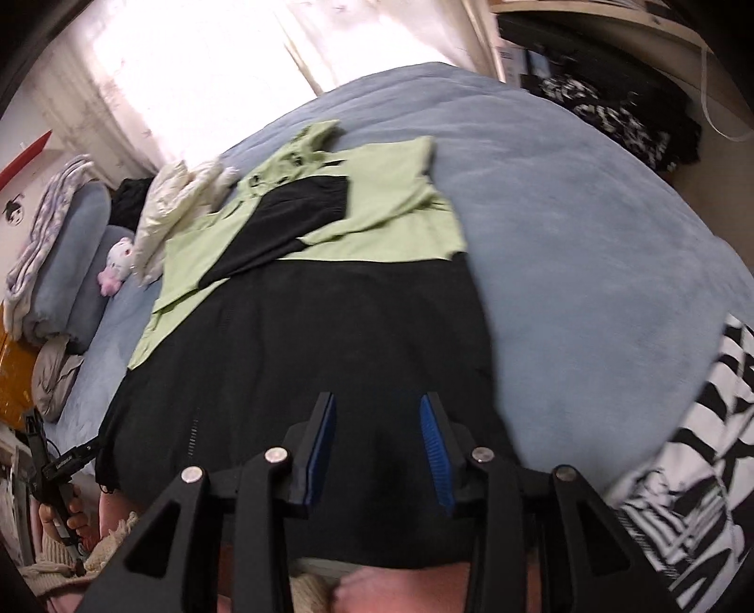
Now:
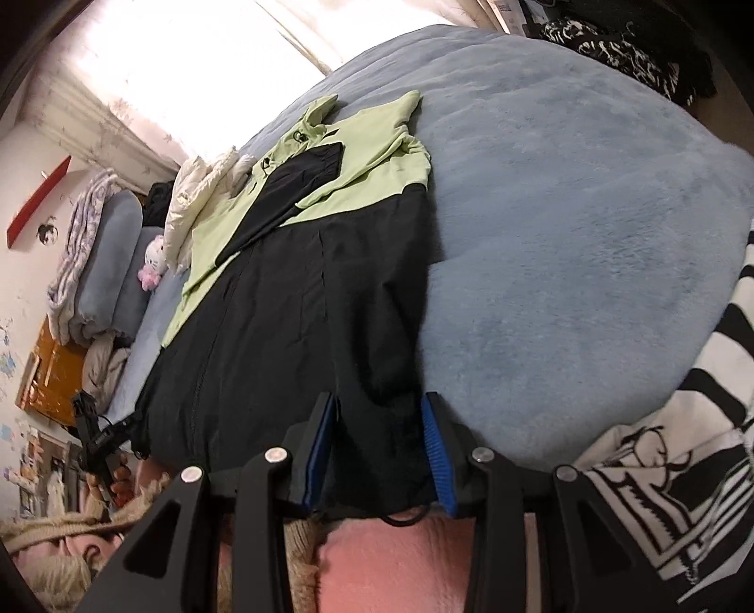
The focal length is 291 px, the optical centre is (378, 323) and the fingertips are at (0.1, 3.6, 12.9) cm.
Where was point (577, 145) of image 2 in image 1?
[596, 235]
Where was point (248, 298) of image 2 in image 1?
[252, 336]
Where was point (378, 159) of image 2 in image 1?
[400, 209]
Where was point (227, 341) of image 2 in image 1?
[230, 383]
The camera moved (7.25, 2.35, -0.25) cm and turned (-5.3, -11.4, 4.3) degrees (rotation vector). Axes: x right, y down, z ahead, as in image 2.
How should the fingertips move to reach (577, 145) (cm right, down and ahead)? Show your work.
Same point in image 1: (596, 235)
Lens distortion: too large to triangulate
Estimated depth ≈ 15.3 cm
Right of the camera ≈ 15.5 cm
Down from the camera ≈ -13.9 cm
Offset = (right, down, depth) - fingertips = (15.5, -13.9, 15.3) - (0.1, 3.6, 12.9) = (15.4, -17.5, 2.4) cm
Would closing now pinch that exact spot? no
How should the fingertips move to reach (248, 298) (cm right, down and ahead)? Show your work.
Same point in image 1: (252, 336)
Lens distortion: small
Corrected for the turn = (252, 336) rotated by (5.3, 11.4, -4.3) degrees = (316, 316)
Parallax in x = 316 - 248 = 68 px
Pixels from centre = 316 - 378 = -62 px
Depth = (focal length * move right - pixels from centre * move ahead) / parallax = (291 * 7.25 - (-62) * (-0.25)) / 68 = (2109.75 - 15.5) / 68 = 2094.25 / 68 = 30.8 cm
Right of the camera ≈ -14.8 cm
Down from the camera ≈ -2.9 cm
Offset = (right, down, depth) - fingertips = (-14.8, -2.9, 30.8) - (0.1, 3.6, 12.9) = (-14.9, -6.5, 17.9) cm
Would closing now pinch that exact spot? no
